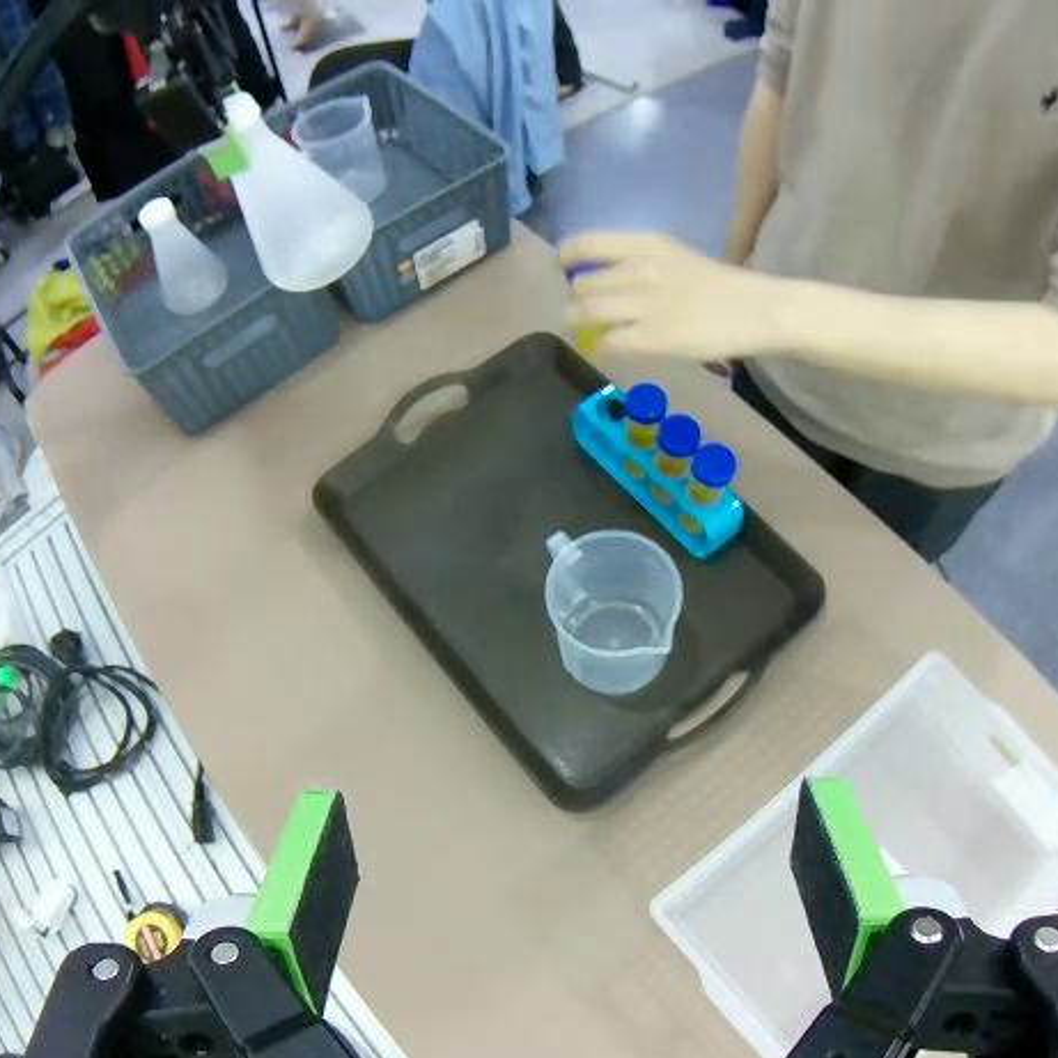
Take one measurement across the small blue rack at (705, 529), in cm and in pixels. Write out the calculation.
Actual span ≈ 17.8 cm
Opposite edges: (584, 399), (731, 541)
Span in pixels = √((731 - 584)² + (541 - 399)²) = 204 px
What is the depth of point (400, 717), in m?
0.67
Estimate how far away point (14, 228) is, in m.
2.42
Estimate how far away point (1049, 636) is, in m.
1.58
